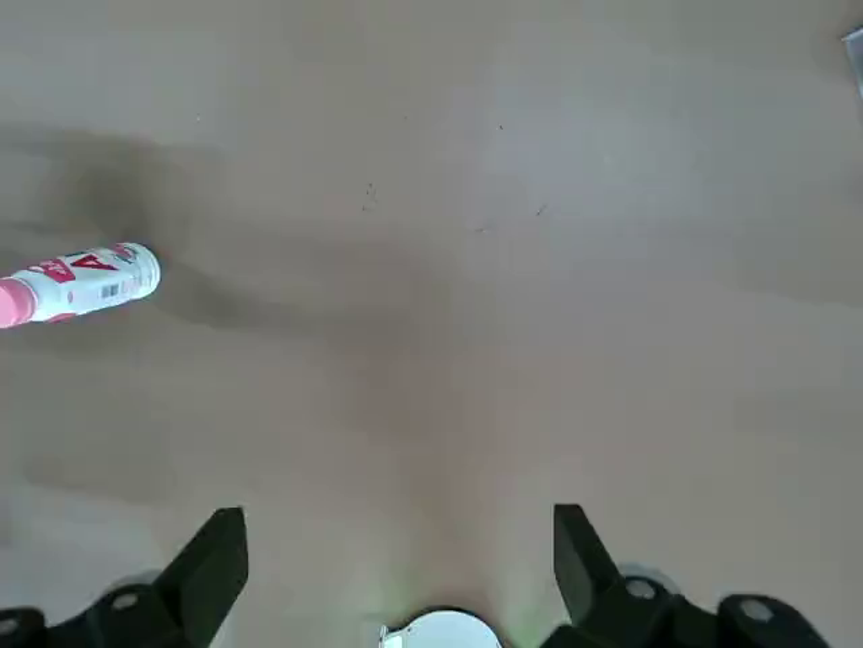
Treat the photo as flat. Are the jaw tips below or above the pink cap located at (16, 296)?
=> Below.
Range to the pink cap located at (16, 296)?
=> About 43.3 cm.
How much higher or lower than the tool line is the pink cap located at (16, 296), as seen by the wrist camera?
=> Up: 4.7 cm.
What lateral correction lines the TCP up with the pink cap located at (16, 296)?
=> Left: 34.1 cm.
